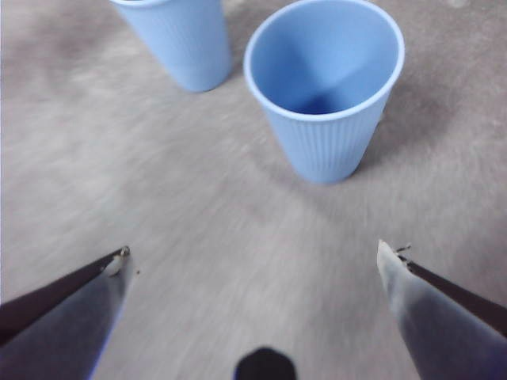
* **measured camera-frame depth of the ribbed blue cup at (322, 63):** 23.9 cm
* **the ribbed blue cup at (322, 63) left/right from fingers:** right by 4.3 cm
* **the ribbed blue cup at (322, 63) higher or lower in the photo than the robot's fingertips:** higher
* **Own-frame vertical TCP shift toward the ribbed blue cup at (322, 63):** up
